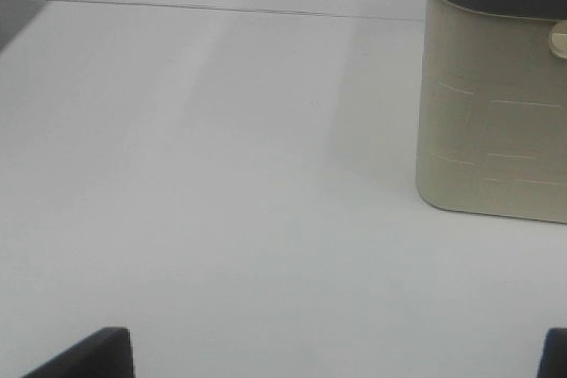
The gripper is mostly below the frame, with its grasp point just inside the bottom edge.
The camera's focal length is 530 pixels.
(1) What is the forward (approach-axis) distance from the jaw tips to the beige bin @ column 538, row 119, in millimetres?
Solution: 269
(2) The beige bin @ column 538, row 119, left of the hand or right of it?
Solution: right
